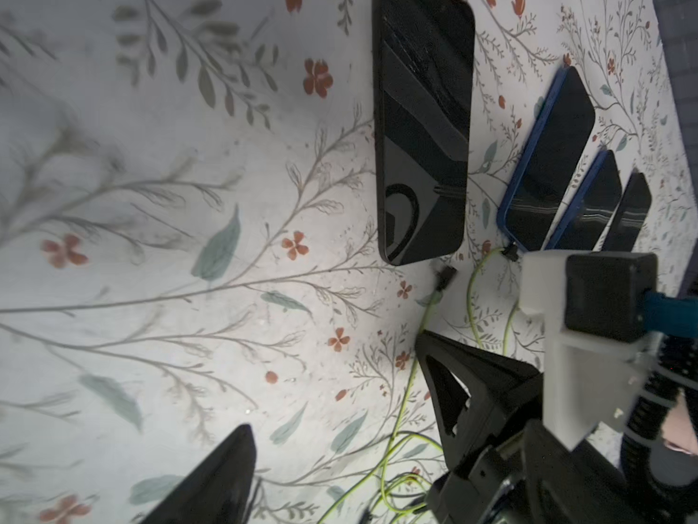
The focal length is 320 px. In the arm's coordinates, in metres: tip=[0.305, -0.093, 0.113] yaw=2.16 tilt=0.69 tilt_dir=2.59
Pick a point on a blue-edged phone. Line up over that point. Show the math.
Blue-edged phone: at (581, 226)
Spot straight below the gripper: (278, 329)
Gap right in the picture ≈ 0.318 m
Gap up in the picture ≈ 0.032 m
Picture right, in the arm's axes = (cos(yaw), sin(yaw)) = (cos(2.16), sin(2.16)) = (-0.556, 0.831)
Picture up, in the arm's axes = (-sin(yaw), cos(yaw)) = (-0.831, -0.556)
Move = gap right × picture right + gap up × picture up = 0.318 × (-0.556, 0.831) + 0.032 × (-0.831, -0.556) = (-0.203, 0.246) m
New position = tip + move = (0.305, -0.093) + (-0.203, 0.246) = (0.102, 0.153) m
Distance to move = √((-0.203)² + 0.246²) = 0.319 m
Lined up already (within 0.02 m)? 0.319 ≥ 0.02, so no
